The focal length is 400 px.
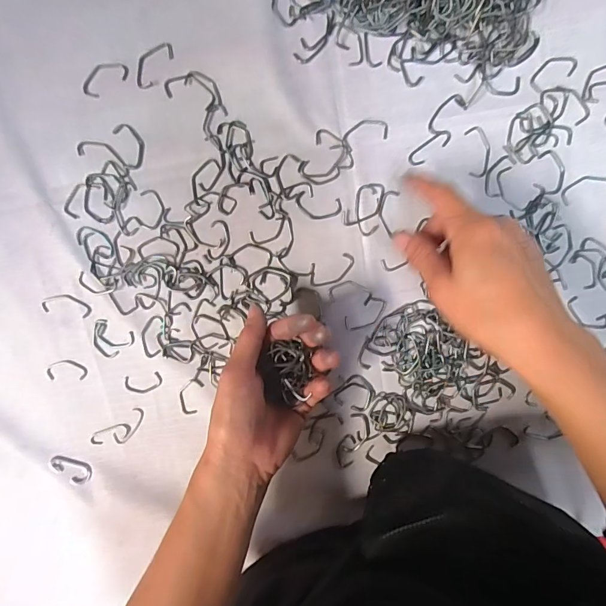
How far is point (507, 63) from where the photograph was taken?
1.026ft

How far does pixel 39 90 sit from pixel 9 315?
186 millimetres

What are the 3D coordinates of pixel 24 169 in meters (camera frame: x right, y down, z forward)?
(-0.224, -0.108, 0.326)

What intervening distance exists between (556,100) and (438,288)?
20.0 cm

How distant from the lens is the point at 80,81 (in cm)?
31.4

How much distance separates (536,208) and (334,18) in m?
0.219

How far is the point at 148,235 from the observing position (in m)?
0.336

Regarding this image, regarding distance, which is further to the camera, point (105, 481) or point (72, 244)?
point (105, 481)

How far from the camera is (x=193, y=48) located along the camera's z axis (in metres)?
0.310

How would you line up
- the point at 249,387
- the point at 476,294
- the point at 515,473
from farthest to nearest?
the point at 515,473 > the point at 249,387 > the point at 476,294

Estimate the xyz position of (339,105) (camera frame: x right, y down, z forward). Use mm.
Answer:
(29, -157, 320)

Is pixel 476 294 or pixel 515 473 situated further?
pixel 515 473

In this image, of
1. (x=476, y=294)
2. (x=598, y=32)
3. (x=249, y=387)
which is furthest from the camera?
(x=598, y=32)

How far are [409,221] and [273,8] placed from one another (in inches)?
7.58

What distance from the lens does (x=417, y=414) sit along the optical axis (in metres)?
0.360

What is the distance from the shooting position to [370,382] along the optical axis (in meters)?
0.356

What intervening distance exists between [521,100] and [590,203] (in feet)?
0.330

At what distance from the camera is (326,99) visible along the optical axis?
31.9 centimetres

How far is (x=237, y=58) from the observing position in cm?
31.2

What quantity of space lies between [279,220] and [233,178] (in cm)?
4.9

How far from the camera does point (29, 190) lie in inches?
12.94

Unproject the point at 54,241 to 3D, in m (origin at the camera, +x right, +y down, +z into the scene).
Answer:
(-0.208, -0.051, 0.337)
